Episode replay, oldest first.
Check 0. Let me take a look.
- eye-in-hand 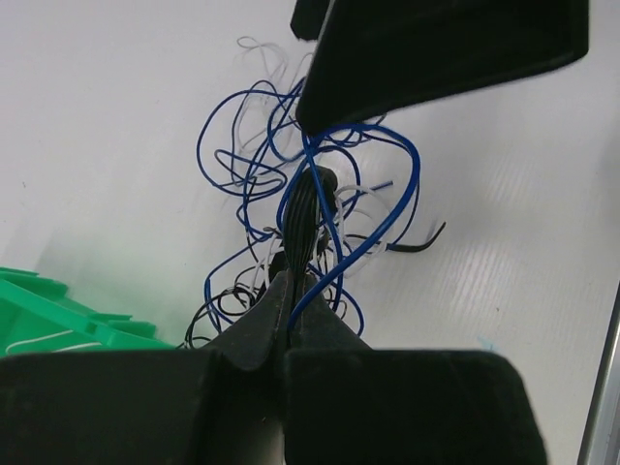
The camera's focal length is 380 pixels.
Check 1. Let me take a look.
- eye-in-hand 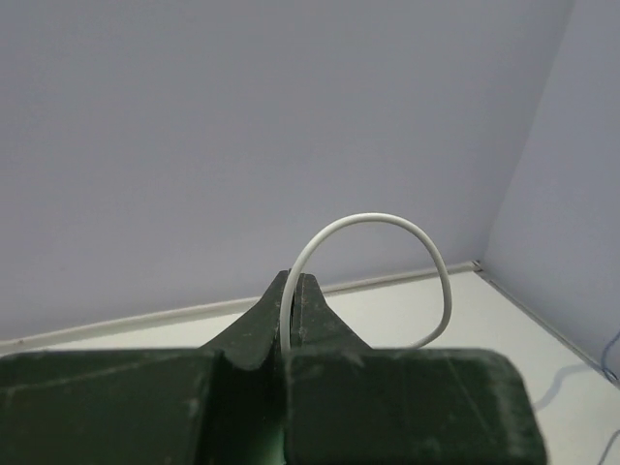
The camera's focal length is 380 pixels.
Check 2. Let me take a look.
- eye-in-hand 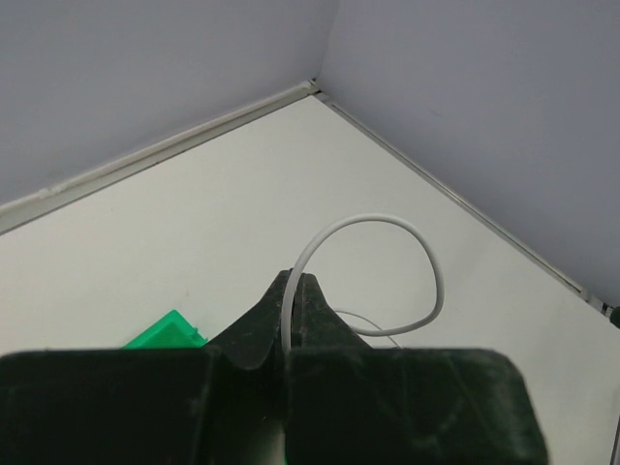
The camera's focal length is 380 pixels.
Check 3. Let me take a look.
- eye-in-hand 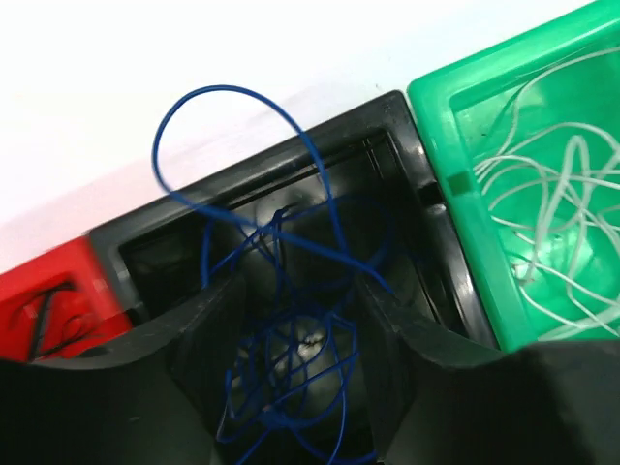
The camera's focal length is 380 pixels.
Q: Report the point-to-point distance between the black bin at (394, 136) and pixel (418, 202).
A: 2.2 cm
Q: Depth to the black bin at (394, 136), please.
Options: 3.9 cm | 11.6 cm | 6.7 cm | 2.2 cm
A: 11.6 cm
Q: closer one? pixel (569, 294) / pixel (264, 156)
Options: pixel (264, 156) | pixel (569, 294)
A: pixel (264, 156)
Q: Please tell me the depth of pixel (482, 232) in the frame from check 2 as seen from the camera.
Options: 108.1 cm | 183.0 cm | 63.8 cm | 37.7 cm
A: 63.8 cm
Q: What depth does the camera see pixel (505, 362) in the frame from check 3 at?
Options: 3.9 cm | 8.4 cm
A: 3.9 cm
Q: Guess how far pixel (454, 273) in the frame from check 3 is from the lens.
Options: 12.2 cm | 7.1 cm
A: 12.2 cm
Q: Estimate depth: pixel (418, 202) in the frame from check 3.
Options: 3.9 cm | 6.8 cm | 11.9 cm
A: 11.9 cm
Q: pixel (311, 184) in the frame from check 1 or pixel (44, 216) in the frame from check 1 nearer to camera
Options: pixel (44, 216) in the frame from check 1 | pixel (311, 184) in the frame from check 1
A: pixel (44, 216) in the frame from check 1
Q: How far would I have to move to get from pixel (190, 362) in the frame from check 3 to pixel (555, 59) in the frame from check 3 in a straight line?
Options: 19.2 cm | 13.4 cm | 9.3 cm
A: 13.4 cm
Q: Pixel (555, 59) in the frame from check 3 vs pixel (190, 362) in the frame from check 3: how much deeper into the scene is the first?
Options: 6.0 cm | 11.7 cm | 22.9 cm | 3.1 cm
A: 3.1 cm
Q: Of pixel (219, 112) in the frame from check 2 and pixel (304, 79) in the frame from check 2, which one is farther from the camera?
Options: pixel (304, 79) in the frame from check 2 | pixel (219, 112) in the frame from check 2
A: pixel (304, 79) in the frame from check 2
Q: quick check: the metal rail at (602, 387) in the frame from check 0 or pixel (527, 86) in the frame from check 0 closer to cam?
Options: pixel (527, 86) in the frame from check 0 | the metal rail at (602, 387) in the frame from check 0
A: the metal rail at (602, 387) in the frame from check 0
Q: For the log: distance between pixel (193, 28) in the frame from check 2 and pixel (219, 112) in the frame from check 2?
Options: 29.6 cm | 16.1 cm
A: 16.1 cm
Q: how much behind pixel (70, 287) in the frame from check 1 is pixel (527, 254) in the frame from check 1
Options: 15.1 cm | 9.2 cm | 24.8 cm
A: 24.8 cm
